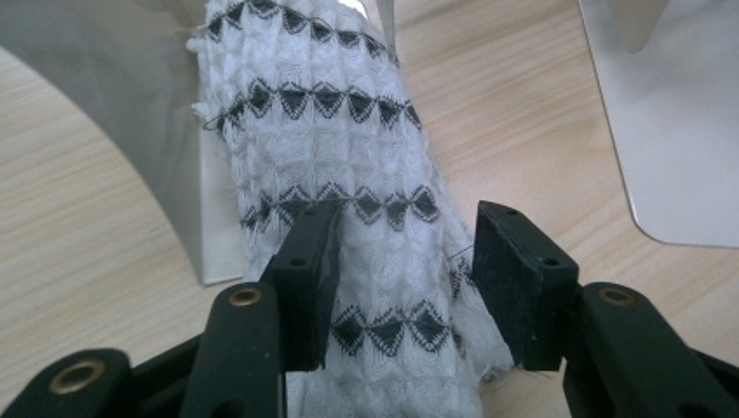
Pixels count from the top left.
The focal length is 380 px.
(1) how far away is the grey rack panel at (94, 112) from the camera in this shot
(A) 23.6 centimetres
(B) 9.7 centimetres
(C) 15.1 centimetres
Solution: B
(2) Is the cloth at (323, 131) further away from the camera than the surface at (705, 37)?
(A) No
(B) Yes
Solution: A
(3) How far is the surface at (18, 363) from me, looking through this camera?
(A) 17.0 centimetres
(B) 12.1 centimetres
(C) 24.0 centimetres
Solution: B
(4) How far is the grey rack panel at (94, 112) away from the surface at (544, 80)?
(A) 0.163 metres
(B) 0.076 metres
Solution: A
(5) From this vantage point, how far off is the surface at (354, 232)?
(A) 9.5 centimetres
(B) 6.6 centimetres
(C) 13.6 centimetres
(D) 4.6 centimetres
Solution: A
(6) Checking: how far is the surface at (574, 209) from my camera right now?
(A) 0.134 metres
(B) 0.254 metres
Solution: A
